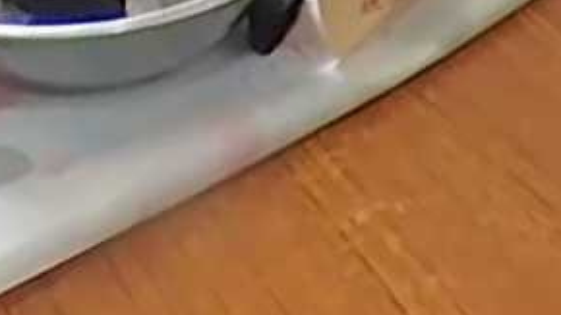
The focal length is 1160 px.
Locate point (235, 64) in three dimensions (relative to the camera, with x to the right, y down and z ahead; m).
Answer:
(-0.020, -0.041, 0.520)

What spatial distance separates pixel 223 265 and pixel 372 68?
0.13m

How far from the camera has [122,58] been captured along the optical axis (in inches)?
18.91

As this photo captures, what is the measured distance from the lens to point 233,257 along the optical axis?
17.24 inches

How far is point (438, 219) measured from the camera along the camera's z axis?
1.508 feet

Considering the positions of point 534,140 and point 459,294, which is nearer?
point 459,294

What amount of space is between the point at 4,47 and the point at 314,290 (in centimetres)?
15.7

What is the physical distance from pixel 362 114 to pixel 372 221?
2.28 inches

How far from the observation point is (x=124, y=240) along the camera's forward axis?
0.44 meters

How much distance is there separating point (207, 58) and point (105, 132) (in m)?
0.07

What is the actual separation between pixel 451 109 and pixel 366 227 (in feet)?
0.26

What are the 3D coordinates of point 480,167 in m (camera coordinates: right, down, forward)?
(0.079, 0.004, 0.482)

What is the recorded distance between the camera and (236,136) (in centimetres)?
46.7

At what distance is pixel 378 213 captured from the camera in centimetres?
46.0

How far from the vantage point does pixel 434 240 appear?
0.45m

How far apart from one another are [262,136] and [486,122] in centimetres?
9.8

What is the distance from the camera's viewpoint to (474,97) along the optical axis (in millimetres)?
515

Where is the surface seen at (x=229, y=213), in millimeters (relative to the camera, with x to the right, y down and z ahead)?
(-20, 22, 454)

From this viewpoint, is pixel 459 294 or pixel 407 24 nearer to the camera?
pixel 459 294

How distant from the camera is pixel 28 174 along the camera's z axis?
445 mm
